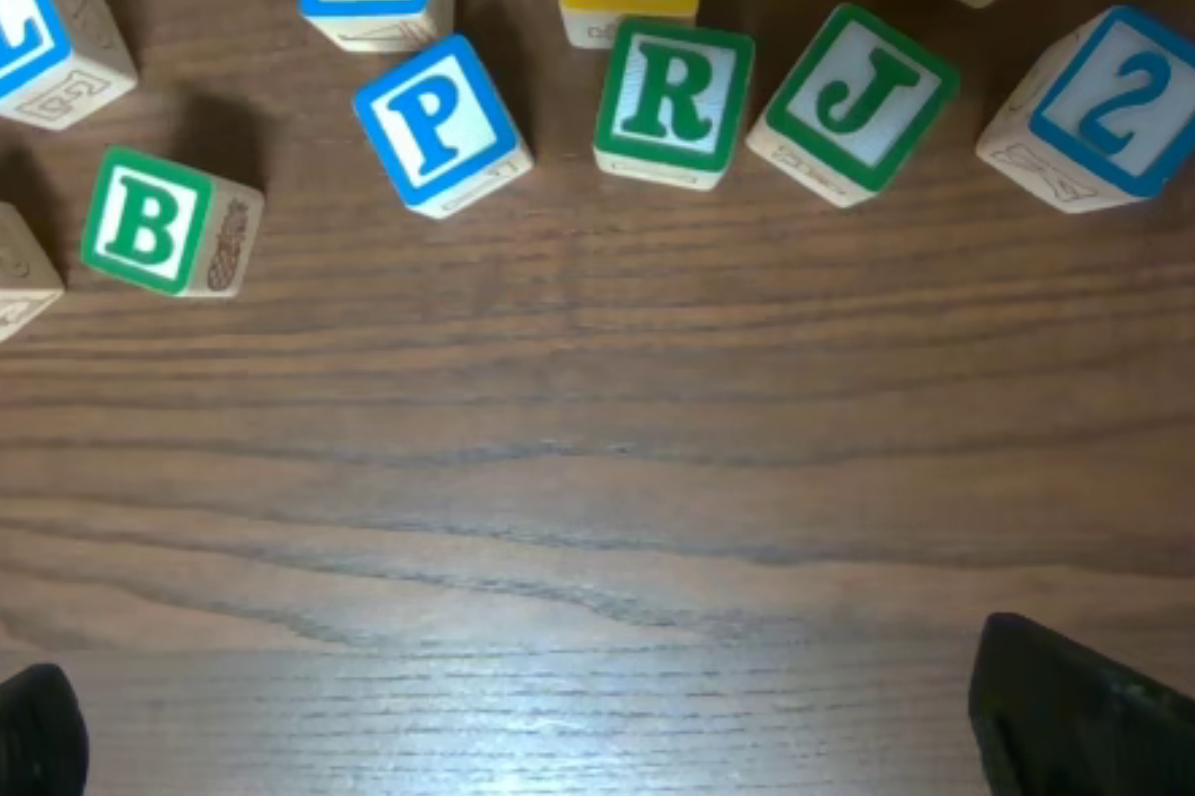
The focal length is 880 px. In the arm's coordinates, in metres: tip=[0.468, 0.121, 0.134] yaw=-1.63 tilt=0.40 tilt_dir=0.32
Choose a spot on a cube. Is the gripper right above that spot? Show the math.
Cube: at (1120, 101)
Spot straight below the gripper: (583, 500)
Gap right in the image ≈ 0.110 m
Gap up in the image ≈ 0.091 m
Image right, in the arm's axes = (cos(yaw), sin(yaw)) = (cos(-1.63), sin(-1.63)) = (-0.059, -0.998)
Image up, in the arm's axes = (-sin(yaw), cos(yaw)) = (0.998, -0.059)
Move = gap right × image right + gap up × image up = 0.110 × (-0.059, -0.998) + 0.091 × (0.998, -0.059) = (0.084, -0.115) m
Target = tip + move = (0.468, 0.121) + (0.084, -0.115) = (0.552, 0.006) m
Length of the move = √(0.084² + (-0.115)²) = 0.142 m
Lined up (within 0.02 m)? 0.142 ≥ 0.02, so no
